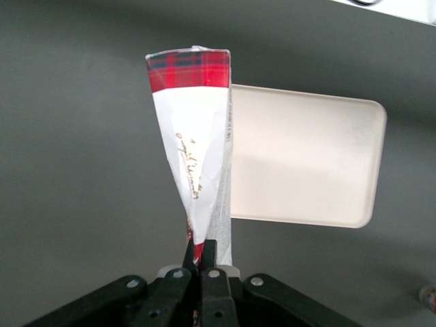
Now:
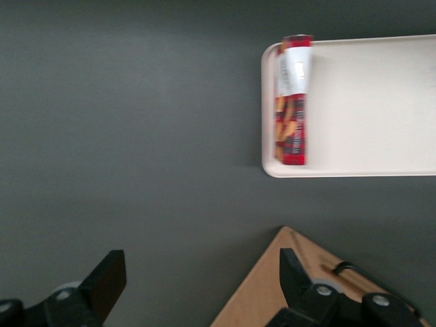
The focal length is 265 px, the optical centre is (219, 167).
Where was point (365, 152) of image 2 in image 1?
[291, 199]
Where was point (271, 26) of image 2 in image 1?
hidden
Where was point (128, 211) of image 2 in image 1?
[36, 236]
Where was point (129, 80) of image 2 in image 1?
[58, 95]
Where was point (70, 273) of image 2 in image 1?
out of view
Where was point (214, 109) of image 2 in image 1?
[146, 137]
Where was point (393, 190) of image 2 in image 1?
[315, 238]
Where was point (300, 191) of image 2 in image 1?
hidden
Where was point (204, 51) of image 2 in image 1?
[143, 78]
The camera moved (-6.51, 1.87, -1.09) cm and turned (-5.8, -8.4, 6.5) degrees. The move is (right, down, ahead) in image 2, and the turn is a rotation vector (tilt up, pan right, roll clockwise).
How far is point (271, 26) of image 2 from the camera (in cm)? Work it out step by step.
Same point in image 1: hidden, so can't triangulate
Depth ≈ 50.7 cm
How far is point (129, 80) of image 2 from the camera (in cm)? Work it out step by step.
Same point in image 1: (58, 95)
Lens distortion: small
With the camera's turn undone = (58, 95) rotated by (5.8, 8.4, -6.5) degrees = (95, 88)
Shift in x = 95 − 129 = -34 px
Pixels from centre = 95 − 219 = -124 px
Depth = (focal length × move right − pixels from centre × move ahead) ÷ shift = (265 × (-6.51) − (-124) × (-1.09)) ÷ (-34) = (-1725.15 − 135.16) ÷ (-34) = -1860.31 ÷ (-34) = 54.7 cm
